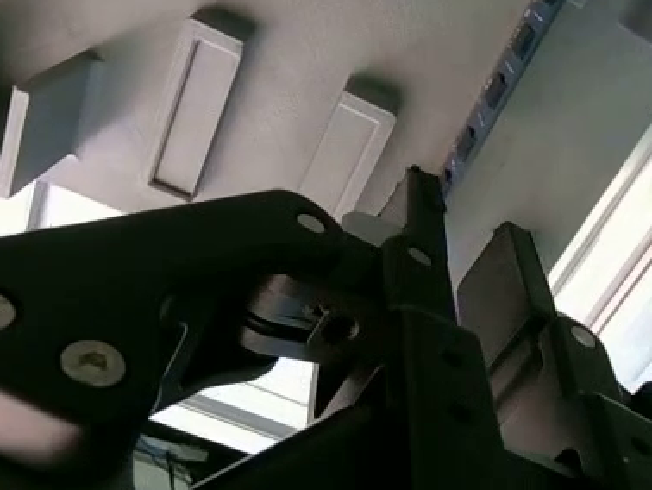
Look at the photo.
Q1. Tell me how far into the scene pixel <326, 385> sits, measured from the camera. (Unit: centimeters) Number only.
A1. 11.3

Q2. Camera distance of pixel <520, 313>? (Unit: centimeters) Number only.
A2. 12.9

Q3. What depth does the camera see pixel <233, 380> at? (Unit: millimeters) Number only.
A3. 110

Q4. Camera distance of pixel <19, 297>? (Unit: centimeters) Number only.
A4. 8.0

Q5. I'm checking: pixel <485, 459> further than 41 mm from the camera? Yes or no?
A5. yes

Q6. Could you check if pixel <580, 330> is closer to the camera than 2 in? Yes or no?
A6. no

